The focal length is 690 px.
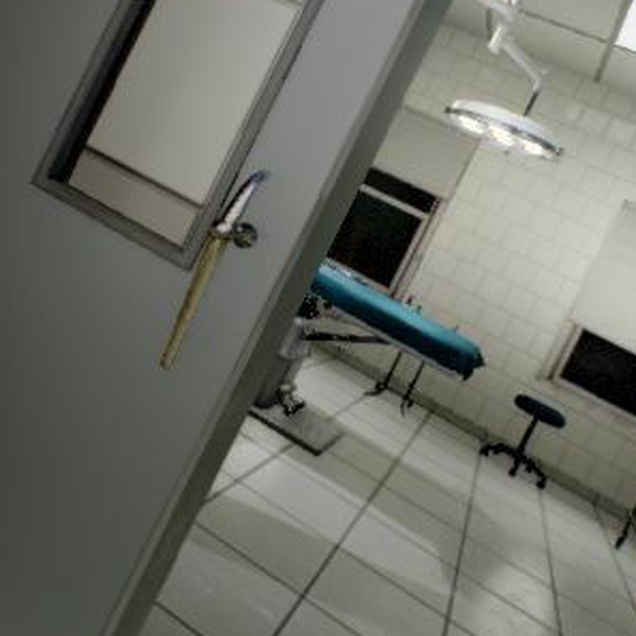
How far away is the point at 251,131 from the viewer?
1.37 meters

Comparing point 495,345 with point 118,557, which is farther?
point 495,345

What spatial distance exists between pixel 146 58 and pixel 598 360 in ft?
17.9

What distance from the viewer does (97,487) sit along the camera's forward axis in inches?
59.1

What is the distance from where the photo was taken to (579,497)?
5.99m

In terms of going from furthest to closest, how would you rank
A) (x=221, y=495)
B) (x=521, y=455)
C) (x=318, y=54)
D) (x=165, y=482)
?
(x=521, y=455) > (x=221, y=495) > (x=165, y=482) > (x=318, y=54)

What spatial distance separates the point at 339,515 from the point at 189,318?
7.22 ft

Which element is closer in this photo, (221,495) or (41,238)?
(41,238)

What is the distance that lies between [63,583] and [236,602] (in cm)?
89

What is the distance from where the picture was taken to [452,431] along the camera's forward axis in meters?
6.05

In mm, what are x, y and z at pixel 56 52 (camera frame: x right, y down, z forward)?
(-603, -617, 1505)

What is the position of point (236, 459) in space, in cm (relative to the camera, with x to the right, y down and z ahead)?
(-38, 63, 332)

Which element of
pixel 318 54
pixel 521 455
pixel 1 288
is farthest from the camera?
pixel 521 455

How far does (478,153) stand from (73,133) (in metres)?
5.21

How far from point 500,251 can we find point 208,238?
5.12m

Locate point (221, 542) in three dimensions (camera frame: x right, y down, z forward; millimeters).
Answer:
(-343, 774, 2590)

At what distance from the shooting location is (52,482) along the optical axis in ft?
5.02

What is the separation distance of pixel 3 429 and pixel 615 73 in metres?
5.49

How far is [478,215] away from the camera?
619cm

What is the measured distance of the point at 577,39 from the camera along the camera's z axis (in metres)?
5.11

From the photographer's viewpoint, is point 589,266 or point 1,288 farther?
point 589,266

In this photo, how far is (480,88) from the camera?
6137mm

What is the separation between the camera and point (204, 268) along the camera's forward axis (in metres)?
1.29
